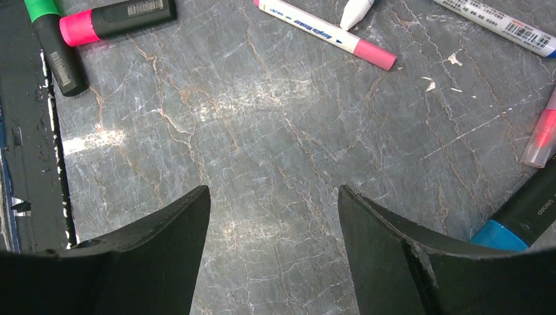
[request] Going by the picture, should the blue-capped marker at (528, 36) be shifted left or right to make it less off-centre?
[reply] left
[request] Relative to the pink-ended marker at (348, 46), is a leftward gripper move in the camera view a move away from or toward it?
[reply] away from
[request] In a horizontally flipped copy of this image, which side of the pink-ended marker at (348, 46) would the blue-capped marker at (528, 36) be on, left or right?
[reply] left
